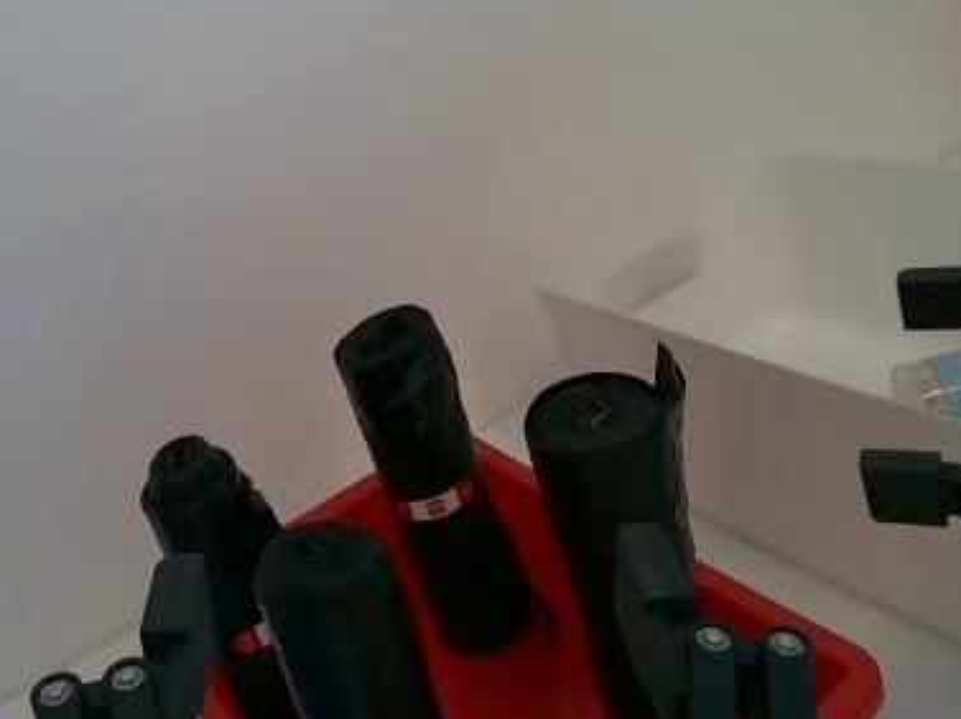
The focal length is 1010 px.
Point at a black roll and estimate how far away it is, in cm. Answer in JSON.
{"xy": [393, 360], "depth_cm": 39.3}
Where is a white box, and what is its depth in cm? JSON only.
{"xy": [760, 271], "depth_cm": 62.0}
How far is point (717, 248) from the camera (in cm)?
61.3
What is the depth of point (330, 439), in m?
0.58
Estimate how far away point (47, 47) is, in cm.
47.1
